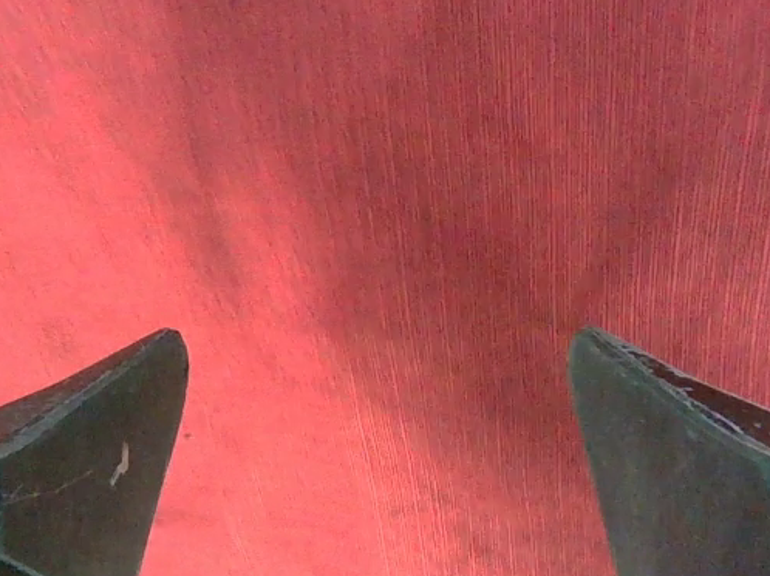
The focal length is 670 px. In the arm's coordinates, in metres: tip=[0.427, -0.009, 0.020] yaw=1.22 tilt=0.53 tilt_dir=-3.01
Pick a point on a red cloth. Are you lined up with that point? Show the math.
Red cloth: at (371, 130)
Going straight down, the gripper lands at: (395, 309)
Error right in the image ≈ -0.004 m
Error up in the image ≈ 0.044 m
Image right, in the arm's axes = (cos(yaw), sin(yaw)) = (cos(1.22), sin(1.22)) = (0.344, 0.939)
Image up, in the arm's axes = (-sin(yaw), cos(yaw)) = (-0.939, 0.344)
Move = error right × image right + error up × image up = -0.004 × (0.344, 0.939) + 0.044 × (-0.939, 0.344) = (-0.043, 0.011) m
Target = tip + move = (0.427, -0.009) + (-0.043, 0.011) = (0.384, 0.002) m
Length of the move = √((-0.043)² + 0.011²) = 0.044 m
Lined up (within 0.02 m)? 0.044 ≥ 0.02, so no
